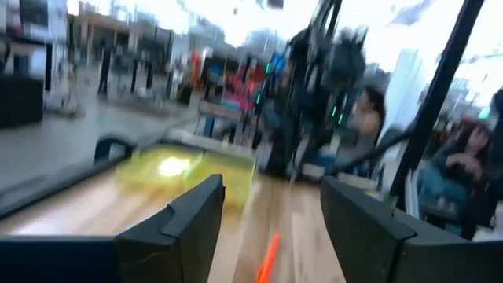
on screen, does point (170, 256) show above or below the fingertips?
below

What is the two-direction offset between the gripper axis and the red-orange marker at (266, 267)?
0.8 centimeters to the right; 24.2 centimeters down

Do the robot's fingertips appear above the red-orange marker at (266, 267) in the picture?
yes

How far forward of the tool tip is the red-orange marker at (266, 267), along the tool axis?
19.0 centimeters

